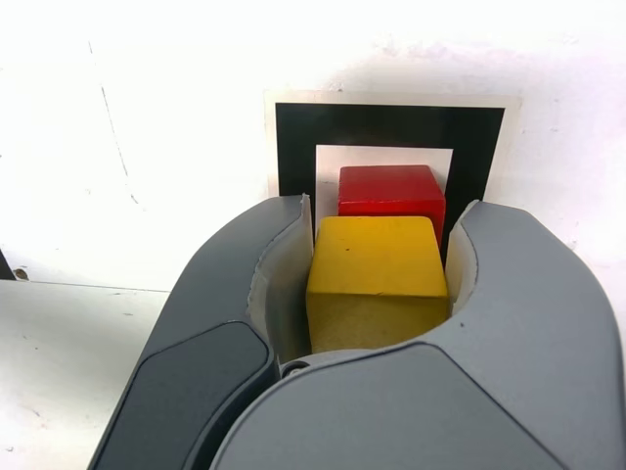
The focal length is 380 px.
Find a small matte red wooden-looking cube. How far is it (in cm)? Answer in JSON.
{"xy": [401, 190], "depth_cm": 15.0}
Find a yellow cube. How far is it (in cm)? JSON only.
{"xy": [385, 268], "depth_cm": 11.4}
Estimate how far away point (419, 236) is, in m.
0.127
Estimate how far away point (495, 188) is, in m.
0.177
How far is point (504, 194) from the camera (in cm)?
17.8
